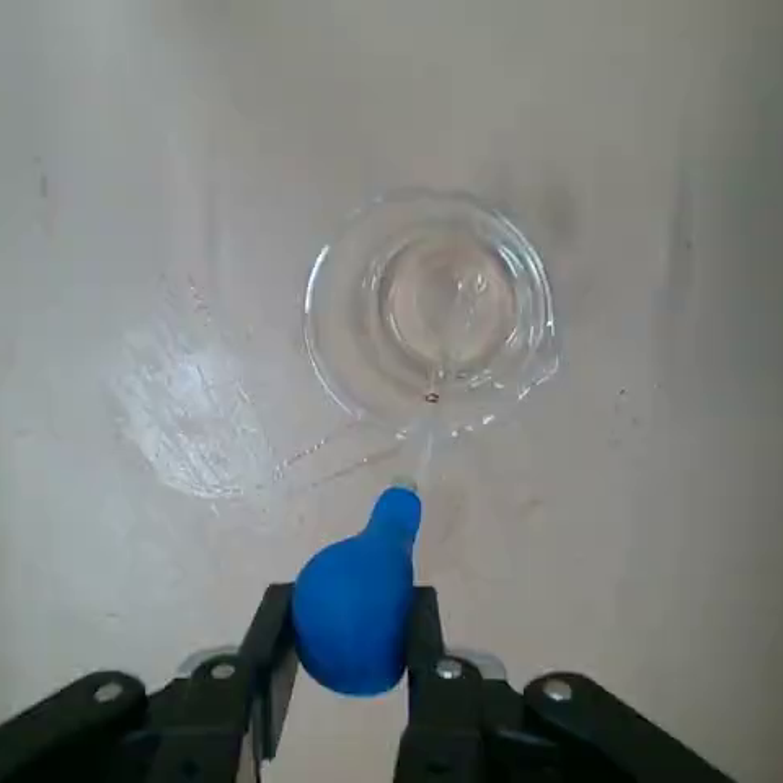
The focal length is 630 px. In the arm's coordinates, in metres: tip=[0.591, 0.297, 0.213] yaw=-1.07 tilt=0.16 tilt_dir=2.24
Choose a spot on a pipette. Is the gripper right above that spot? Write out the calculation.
Pipette: pixel (356, 599)
Where the gripper would land: (354, 615)
Gap right in the picture ≈ 0.005 m
Gap up in the picture ≈ 0.013 m
Picture right, in the arm's axes = (cos(yaw), sin(yaw)) = (cos(-1.07), sin(-1.07)) = (0.480, -0.877)
Picture up, in the arm's axes = (-sin(yaw), cos(yaw)) = (0.877, 0.480)
Move = gap right * picture right + gap up * picture up = 0.005 * (0.480, -0.877) + 0.013 * (0.877, 0.480) = (0.014, 0.002) m
Target = tip + move = (0.591, 0.297) + (0.014, 0.002) = (0.605, 0.299) m
Distance to move = sqrt(0.014^2 + 0.002^2) = 0.014 m
Lined up (within 0.02 m)? 0.014 < 0.02, so yes
